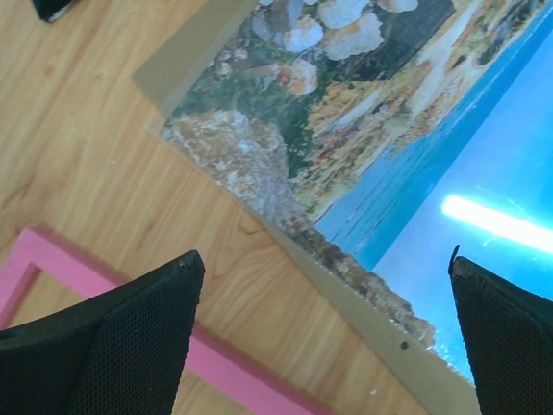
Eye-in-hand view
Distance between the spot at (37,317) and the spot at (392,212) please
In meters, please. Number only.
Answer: 0.288
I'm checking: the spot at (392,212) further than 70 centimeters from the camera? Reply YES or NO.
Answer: NO.
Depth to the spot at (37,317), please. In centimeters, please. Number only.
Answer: 34.8
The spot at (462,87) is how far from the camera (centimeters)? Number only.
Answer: 28.0
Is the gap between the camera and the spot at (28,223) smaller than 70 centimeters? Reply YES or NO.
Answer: YES.
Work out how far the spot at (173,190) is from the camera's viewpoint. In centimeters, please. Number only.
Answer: 33.6
